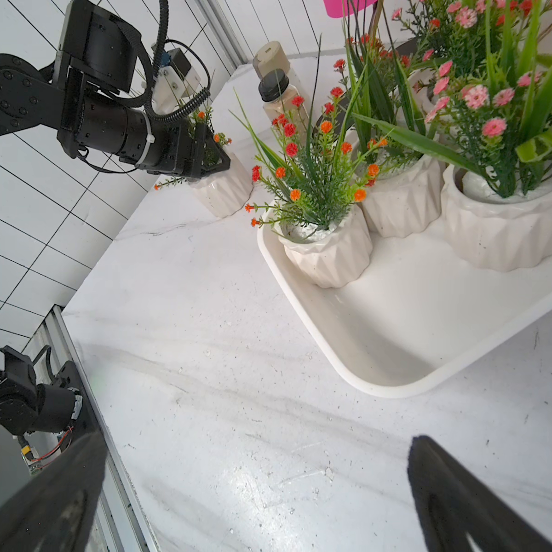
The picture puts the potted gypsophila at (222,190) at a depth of 48.4cm.
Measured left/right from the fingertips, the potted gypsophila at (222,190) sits 5.5cm to the left.
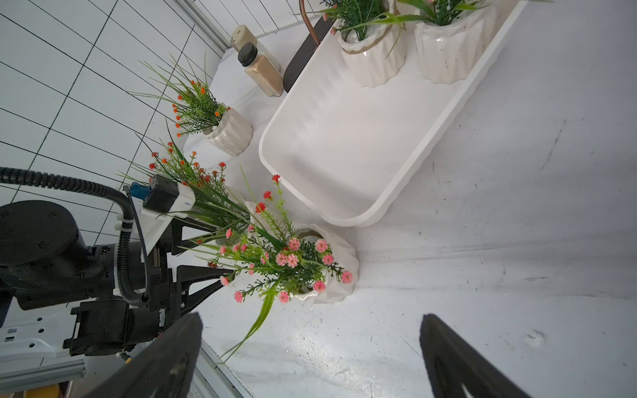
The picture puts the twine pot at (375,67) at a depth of 34.6cm.
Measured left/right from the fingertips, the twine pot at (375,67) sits 9.8cm to the right.
